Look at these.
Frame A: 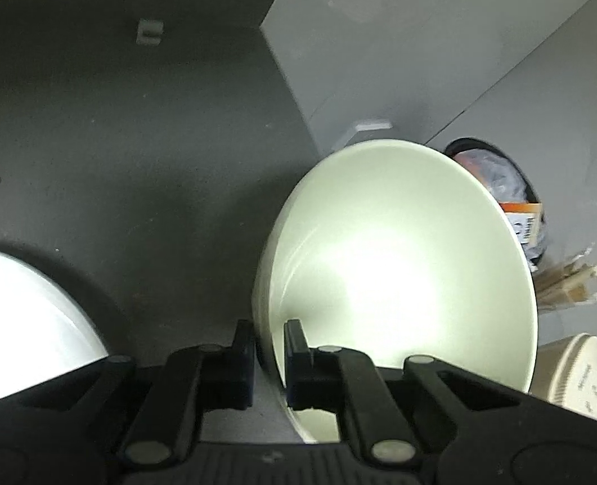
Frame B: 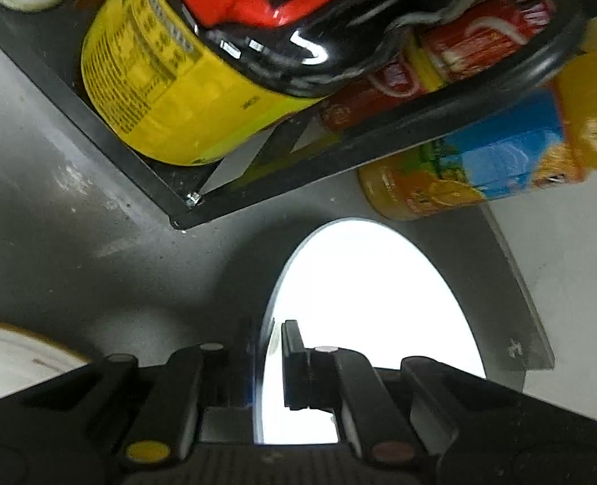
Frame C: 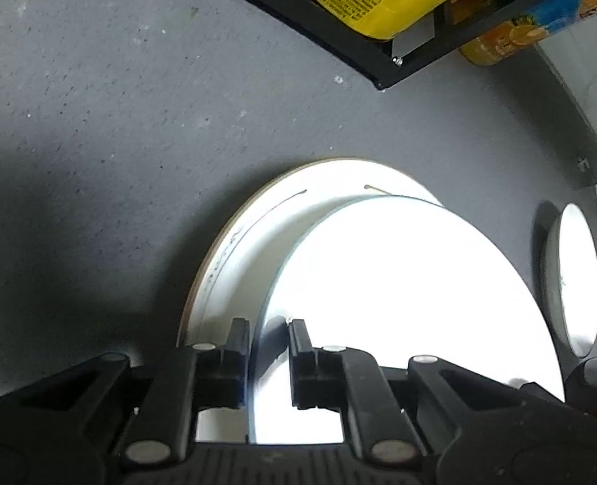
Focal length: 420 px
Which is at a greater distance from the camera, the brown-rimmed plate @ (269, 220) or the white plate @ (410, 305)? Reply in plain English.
Of the brown-rimmed plate @ (269, 220) and the white plate @ (410, 305), the one sitting further away is the white plate.
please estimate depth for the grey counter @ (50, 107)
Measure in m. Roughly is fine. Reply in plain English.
Seen from the camera, the grey counter @ (50, 107) lies at a depth of 0.14 meters.
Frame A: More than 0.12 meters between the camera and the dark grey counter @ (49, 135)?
yes
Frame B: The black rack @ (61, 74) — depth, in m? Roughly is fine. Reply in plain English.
The depth of the black rack @ (61, 74) is 0.15 meters.
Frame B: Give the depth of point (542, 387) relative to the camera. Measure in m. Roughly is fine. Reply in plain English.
The photo places point (542, 387) at a depth of 0.62 meters.
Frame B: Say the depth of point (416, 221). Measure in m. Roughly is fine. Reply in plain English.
Point (416, 221) lies at roughly 0.36 meters from the camera.
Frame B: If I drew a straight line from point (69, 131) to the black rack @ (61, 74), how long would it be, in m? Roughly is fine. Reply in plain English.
The actual distance between point (69, 131) and the black rack @ (61, 74) is close to 0.03 meters.
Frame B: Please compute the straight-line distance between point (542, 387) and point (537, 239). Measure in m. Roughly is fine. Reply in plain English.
The straight-line distance between point (542, 387) and point (537, 239) is 0.39 meters.
